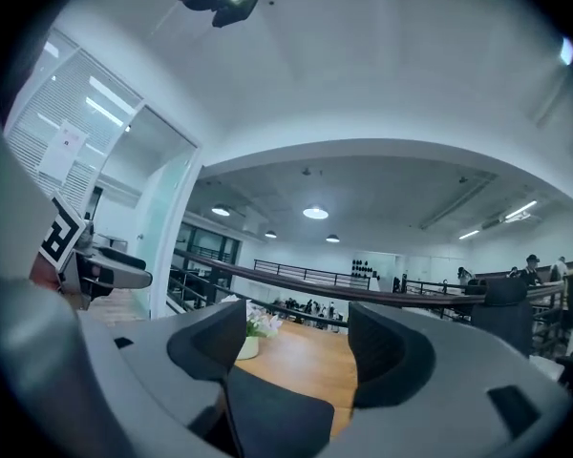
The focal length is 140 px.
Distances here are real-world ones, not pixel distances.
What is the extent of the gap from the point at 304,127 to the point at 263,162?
23.31 inches

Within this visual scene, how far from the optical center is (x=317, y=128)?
48.60 inches

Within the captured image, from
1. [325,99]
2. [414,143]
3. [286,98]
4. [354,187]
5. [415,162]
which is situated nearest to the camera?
[414,143]

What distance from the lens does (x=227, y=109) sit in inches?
78.23

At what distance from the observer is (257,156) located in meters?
1.50

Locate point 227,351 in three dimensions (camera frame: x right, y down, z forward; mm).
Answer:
(-33, 67, 62)

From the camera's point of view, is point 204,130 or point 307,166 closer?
point 204,130

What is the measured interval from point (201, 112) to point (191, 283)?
5.25 m

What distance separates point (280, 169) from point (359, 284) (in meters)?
5.06

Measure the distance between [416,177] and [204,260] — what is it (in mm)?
3947

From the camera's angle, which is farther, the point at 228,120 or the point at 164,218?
the point at 228,120

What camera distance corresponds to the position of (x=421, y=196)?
2636 millimetres

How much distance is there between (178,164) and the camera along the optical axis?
1800 millimetres

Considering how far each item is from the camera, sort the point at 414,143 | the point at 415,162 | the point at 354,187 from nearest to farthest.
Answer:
1. the point at 414,143
2. the point at 415,162
3. the point at 354,187

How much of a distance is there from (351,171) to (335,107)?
5.594ft

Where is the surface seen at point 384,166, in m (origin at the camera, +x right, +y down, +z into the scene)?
(1.920, -1.256, 2.369)

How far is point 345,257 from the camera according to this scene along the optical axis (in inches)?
212.10

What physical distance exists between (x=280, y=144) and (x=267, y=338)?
5.098 ft

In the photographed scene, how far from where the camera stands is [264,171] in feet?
10.93

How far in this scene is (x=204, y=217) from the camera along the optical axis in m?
4.46

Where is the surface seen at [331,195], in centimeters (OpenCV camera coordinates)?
(119.0, -90.0, 363.1)

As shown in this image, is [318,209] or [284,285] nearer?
[284,285]

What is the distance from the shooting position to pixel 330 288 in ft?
2.83
